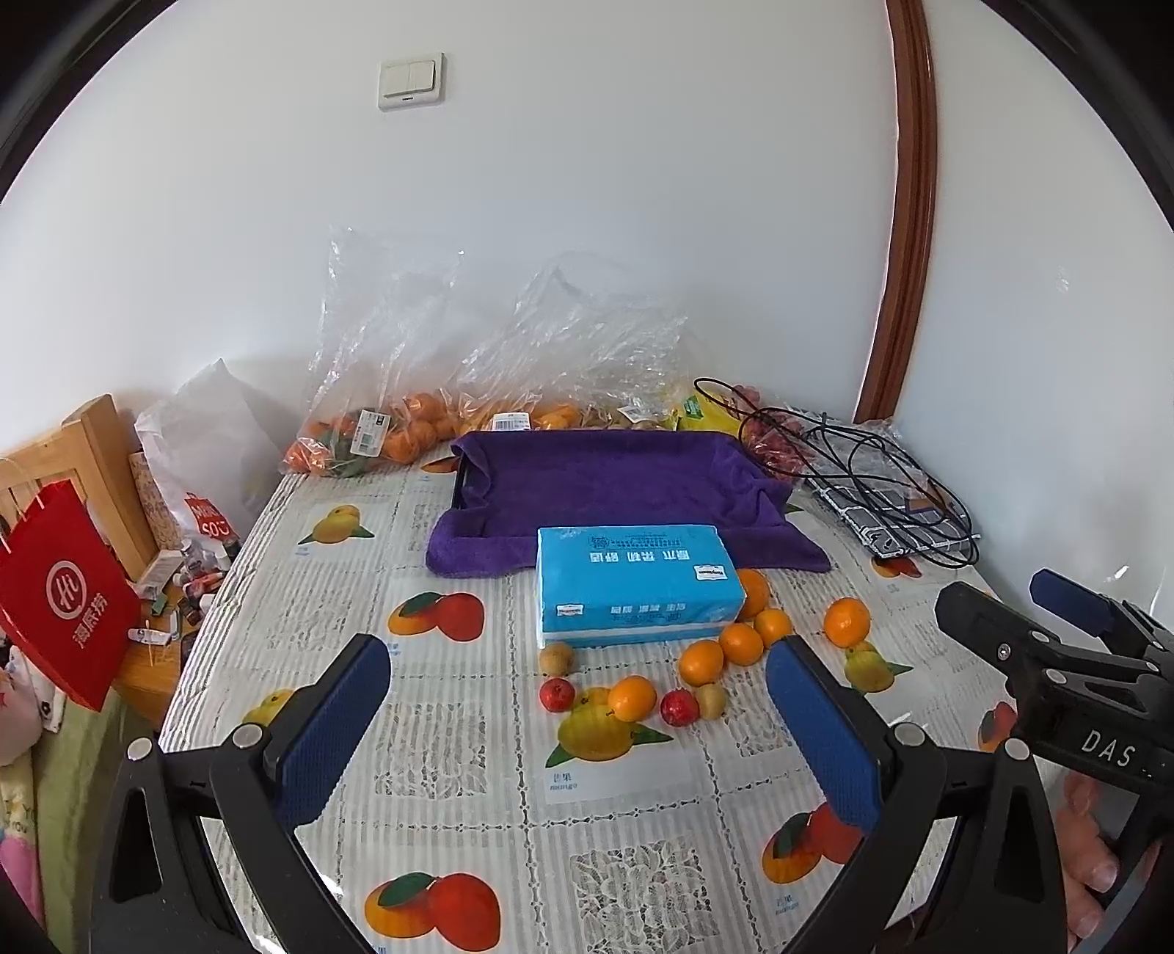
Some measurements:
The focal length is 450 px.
- how wide the blue tissue pack is? Answer in inches. Roughly is fine. Just the number.
= 4
- Which is farther away in this picture, the purple towel or the blue tissue pack?
= purple towel
